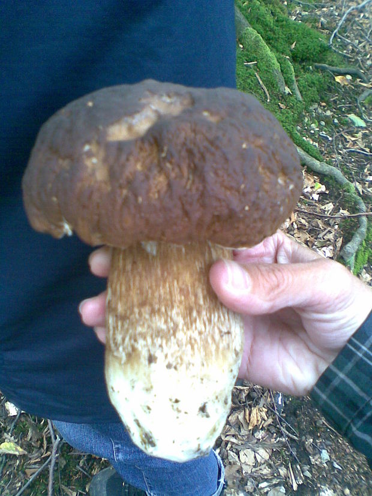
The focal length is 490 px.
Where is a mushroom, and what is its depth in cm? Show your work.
Position in the image: (164, 239)
Opposite edges: (152, 80), (179, 458)
Apparent size = sqrt((179 - 152)^2 + (458 - 80)^2) = 379 px
True size: about 19.5 cm
Distance = focal length * true size / apparent size = 490 * 19.5 / 379 = 25.2 cm
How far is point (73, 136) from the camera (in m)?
0.238
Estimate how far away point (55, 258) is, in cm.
35.6
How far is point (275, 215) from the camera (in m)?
0.255
